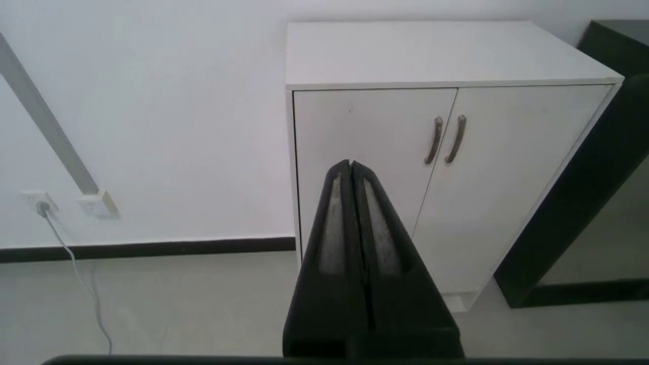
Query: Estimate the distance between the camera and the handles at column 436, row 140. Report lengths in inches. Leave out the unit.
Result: 22.0
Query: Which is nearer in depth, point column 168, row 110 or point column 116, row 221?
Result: point column 168, row 110
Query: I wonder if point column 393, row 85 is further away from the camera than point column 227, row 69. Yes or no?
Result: No
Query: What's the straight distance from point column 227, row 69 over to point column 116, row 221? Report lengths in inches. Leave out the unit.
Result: 26.4
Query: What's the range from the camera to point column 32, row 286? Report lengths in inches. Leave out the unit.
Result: 44.0
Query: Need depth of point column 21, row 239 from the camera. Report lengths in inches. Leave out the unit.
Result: 43.3
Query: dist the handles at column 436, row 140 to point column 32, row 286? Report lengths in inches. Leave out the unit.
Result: 54.0
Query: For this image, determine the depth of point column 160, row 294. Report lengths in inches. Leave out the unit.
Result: 43.6
